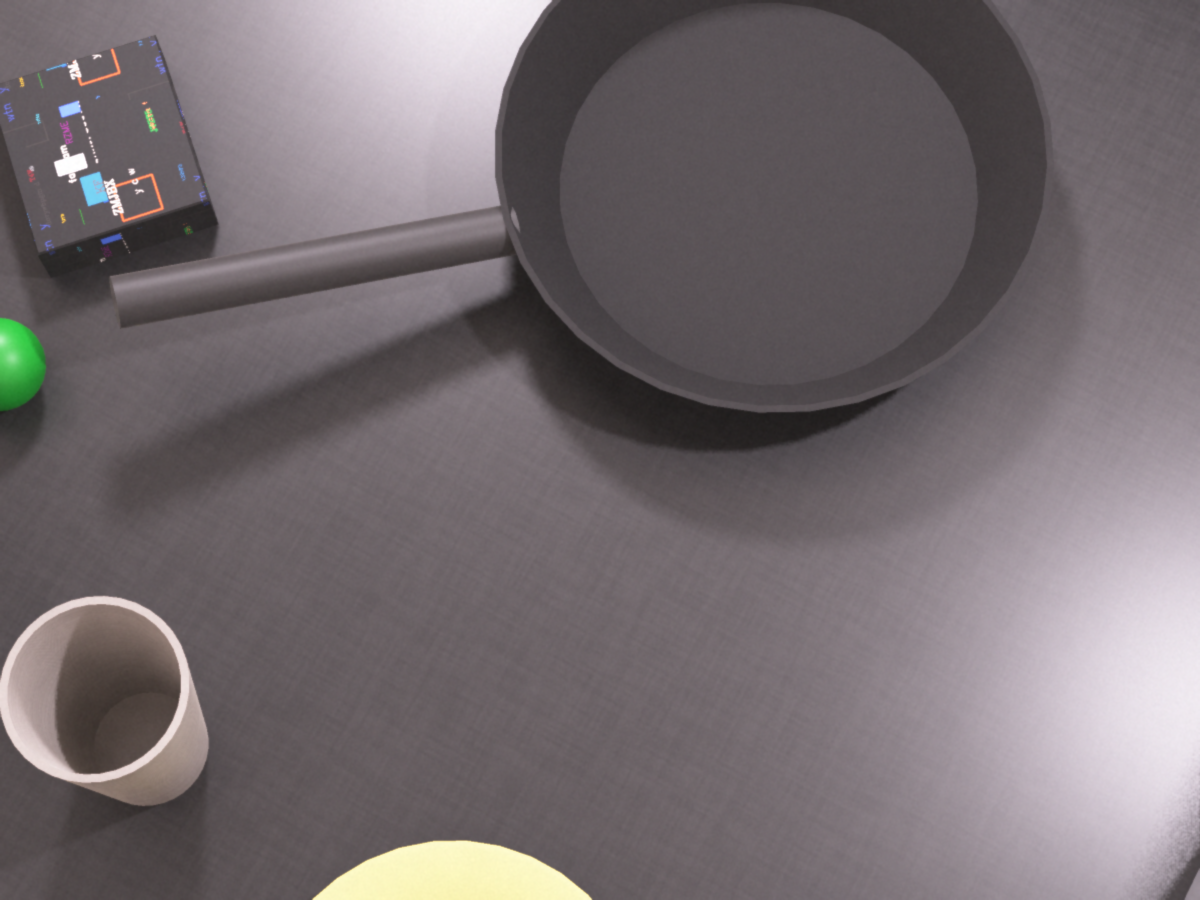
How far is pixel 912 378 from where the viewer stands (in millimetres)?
1013

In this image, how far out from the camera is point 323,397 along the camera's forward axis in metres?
1.062

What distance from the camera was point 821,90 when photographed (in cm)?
110.1

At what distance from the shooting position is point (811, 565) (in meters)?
1.035

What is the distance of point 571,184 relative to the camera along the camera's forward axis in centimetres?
108.8

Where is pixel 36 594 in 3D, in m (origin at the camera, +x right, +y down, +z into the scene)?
(-0.239, 0.061, 1.035)

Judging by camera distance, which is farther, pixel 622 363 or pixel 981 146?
pixel 981 146

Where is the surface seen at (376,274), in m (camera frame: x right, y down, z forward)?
(-0.094, -0.074, 1.028)

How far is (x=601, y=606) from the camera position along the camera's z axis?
1031 mm

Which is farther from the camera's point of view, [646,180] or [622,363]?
[646,180]

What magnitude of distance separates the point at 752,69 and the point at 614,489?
20.7 centimetres

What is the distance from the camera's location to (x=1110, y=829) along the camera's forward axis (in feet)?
3.275

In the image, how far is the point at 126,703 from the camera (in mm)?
1016

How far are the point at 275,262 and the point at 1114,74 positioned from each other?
1.281 ft

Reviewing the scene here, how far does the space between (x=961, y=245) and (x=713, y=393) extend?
140 millimetres

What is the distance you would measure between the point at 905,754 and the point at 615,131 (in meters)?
0.307
